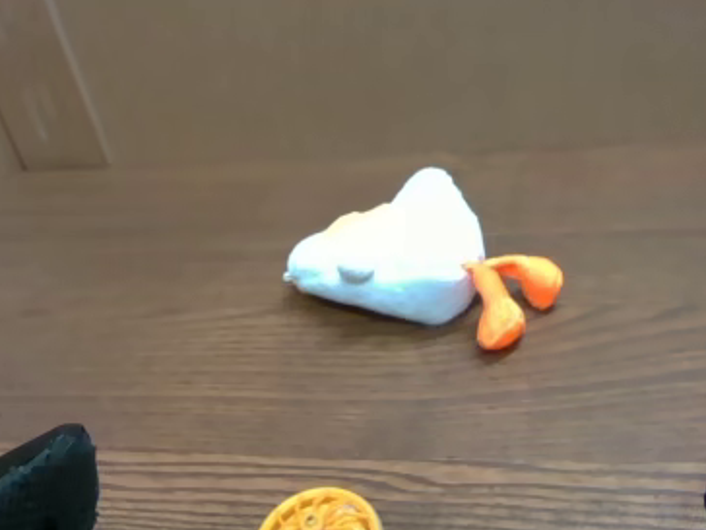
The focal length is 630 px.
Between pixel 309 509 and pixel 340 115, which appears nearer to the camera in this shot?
pixel 309 509

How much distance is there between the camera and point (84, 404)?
1.236ft

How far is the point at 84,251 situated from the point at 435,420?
13.82 inches

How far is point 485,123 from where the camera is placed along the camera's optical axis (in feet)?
1.92

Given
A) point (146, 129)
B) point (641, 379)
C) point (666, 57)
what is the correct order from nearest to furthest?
1. point (641, 379)
2. point (666, 57)
3. point (146, 129)

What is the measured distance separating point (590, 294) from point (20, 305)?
0.40 m

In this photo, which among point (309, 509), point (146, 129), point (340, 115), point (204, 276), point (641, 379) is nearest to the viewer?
point (309, 509)

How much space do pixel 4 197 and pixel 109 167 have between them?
103 mm

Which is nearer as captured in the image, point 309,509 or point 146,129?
point 309,509

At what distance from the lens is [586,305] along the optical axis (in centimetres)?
37.9

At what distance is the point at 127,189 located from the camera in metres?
0.64

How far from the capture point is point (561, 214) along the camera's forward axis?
1.565 feet

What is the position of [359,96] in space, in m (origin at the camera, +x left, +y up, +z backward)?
(-0.007, 0.161, -0.596)

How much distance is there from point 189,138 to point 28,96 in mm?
172

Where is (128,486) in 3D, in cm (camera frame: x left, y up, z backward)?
(10.7, -10.7, -32.0)

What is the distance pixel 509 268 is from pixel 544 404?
0.09 meters

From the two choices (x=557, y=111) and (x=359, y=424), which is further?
(x=557, y=111)

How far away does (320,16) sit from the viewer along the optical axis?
56.1 cm

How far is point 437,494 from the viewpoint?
0.29 m

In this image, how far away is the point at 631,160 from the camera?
53.8 cm

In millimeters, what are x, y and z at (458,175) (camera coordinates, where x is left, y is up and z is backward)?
(-96, 81, -560)

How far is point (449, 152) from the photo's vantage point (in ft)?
1.99

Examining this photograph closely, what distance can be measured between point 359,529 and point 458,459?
0.225ft
